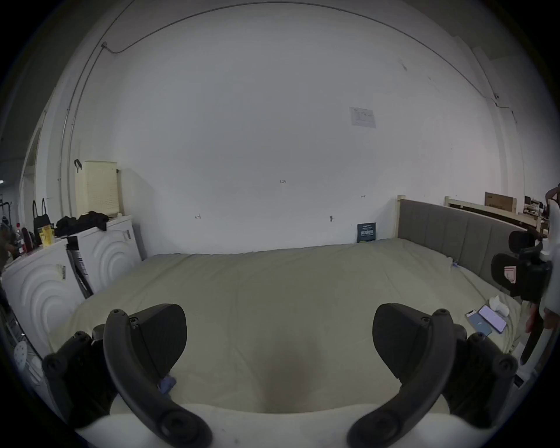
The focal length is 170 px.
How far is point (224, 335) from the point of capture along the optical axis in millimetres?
424

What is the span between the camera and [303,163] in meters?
1.100

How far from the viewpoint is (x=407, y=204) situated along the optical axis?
3.314ft

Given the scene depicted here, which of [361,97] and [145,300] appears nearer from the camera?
[145,300]

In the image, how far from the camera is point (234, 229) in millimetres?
1180

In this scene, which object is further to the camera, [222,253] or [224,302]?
[222,253]

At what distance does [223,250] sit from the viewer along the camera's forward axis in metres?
1.213

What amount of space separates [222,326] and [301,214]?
0.895 m

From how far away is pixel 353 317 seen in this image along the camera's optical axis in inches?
18.17

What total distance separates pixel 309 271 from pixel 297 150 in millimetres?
798

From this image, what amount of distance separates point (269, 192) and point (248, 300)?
74.6 centimetres

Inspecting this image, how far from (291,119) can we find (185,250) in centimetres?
129.4

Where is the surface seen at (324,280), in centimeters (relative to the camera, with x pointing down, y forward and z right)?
(25.4, 70.6, 20.2)

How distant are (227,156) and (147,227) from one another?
94.1 centimetres

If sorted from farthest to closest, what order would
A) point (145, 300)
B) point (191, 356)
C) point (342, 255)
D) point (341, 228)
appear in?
point (341, 228) → point (342, 255) → point (145, 300) → point (191, 356)

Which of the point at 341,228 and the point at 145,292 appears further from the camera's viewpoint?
the point at 341,228

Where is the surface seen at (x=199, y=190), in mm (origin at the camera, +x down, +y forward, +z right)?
(-255, 1112, -593)

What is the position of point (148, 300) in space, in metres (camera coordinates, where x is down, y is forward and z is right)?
(0.343, 0.545, -0.595)

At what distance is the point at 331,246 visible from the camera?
3.689 feet

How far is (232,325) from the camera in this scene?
1.542 feet

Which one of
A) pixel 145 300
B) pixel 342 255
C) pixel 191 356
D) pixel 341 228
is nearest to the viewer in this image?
pixel 191 356

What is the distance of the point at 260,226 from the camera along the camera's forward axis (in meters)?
1.182

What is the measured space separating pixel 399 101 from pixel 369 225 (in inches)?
47.86
